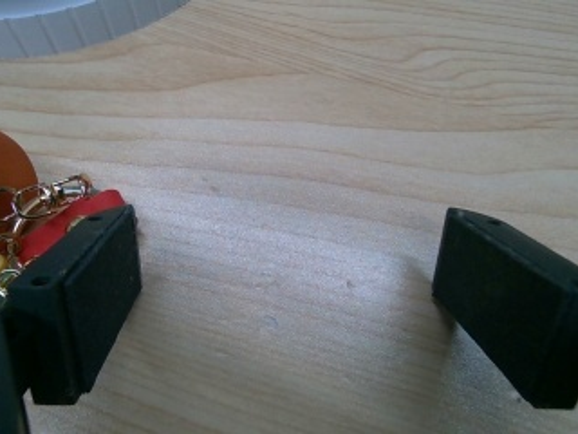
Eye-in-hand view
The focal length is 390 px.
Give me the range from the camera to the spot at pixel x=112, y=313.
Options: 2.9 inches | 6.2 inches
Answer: 2.9 inches
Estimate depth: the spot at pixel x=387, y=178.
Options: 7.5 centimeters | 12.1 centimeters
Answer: 12.1 centimeters
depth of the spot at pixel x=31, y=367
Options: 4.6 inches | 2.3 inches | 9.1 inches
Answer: 2.3 inches
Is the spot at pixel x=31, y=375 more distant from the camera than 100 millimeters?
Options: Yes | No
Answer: No
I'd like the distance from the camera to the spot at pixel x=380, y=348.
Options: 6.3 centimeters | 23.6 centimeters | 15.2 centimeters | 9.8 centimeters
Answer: 9.8 centimeters
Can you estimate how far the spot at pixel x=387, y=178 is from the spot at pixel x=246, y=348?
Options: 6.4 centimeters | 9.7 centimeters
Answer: 6.4 centimeters
